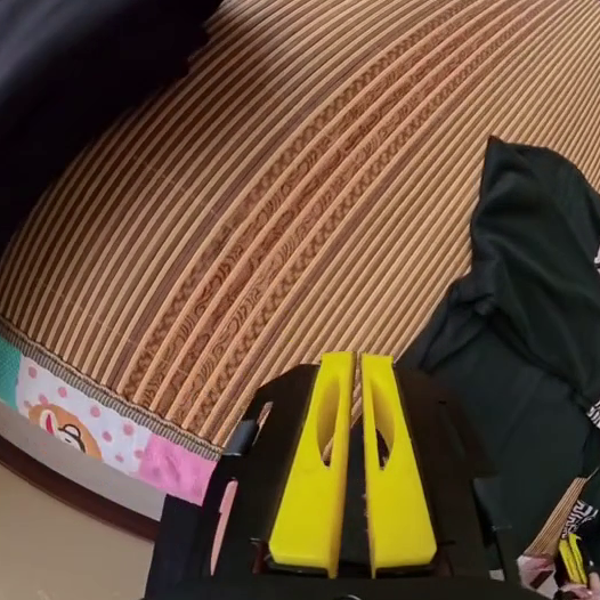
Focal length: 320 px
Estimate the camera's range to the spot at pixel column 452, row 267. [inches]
9.6 inches.
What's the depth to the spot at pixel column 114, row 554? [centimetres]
68.6 centimetres.
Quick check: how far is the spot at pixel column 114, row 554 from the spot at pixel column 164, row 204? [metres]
1.049 metres.
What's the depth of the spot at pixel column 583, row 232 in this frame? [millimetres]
258 millimetres.
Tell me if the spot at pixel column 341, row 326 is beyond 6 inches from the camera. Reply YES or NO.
YES.
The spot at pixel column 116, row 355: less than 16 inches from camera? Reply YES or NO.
YES.
